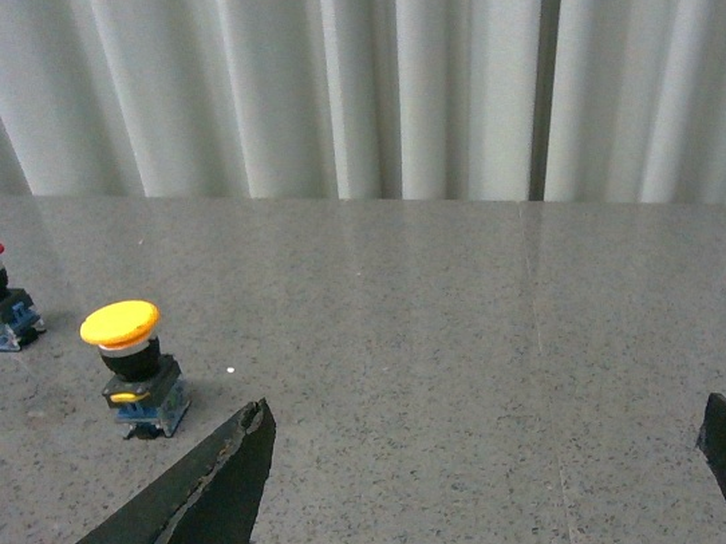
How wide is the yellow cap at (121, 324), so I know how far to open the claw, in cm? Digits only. 3.7
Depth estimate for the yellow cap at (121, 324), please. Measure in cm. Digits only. 28.1
